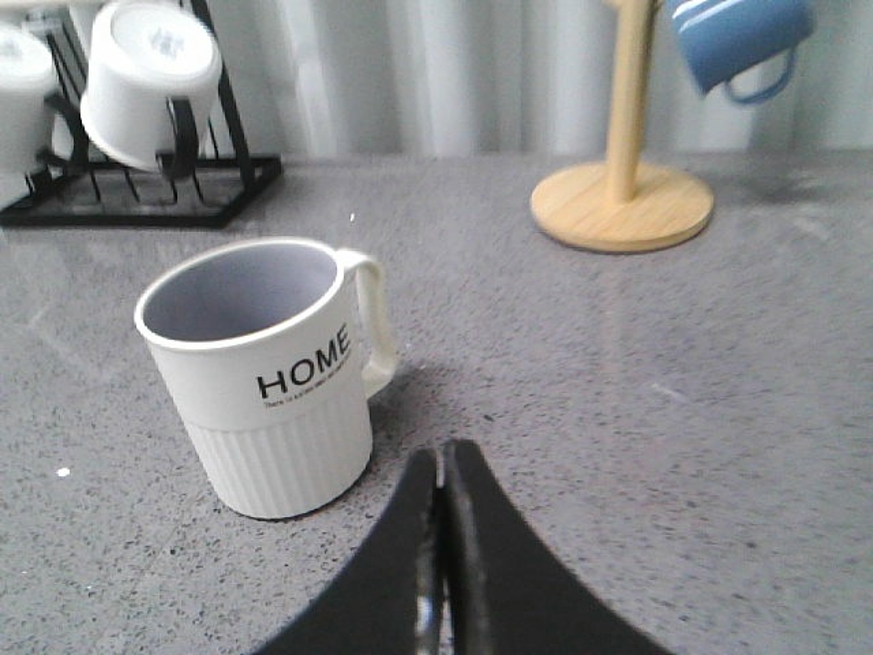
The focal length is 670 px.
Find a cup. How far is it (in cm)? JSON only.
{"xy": [289, 405], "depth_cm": 26.0}
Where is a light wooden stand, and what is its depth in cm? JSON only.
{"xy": [619, 204], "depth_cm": 48.7}
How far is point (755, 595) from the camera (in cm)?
24.1
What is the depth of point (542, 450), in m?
0.309
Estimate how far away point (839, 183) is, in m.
0.509
